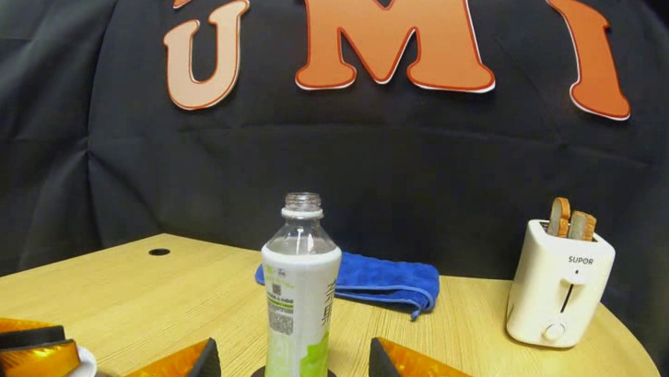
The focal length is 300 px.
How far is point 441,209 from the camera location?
446mm

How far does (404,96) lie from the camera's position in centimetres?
42.2

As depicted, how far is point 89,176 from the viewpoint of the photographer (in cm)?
63.8

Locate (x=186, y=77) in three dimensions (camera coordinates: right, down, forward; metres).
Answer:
(-0.313, -0.290, 0.550)

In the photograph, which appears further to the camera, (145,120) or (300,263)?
(145,120)

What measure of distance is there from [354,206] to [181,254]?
1.206ft

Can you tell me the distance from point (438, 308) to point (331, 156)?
0.315 meters

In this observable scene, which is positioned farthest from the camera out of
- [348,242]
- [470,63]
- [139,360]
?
[348,242]

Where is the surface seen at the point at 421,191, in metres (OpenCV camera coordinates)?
(0.138, 0.003, 0.449)

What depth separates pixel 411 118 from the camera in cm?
42.7

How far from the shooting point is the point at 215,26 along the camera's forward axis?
51.4 cm

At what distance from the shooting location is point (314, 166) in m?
0.497

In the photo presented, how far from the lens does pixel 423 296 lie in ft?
1.165

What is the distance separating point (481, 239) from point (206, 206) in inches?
21.55

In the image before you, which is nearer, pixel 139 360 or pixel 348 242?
pixel 139 360

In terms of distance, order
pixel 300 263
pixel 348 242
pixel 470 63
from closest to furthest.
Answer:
pixel 300 263
pixel 470 63
pixel 348 242

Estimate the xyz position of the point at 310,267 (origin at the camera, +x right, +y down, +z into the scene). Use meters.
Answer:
(-0.013, 0.052, 0.163)

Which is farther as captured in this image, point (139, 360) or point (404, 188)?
point (404, 188)

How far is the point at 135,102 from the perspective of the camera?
59.5 cm

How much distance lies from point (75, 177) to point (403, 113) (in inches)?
33.31

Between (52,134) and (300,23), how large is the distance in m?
0.760

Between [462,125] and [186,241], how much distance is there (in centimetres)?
62.2

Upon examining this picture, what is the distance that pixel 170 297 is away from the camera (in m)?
0.350
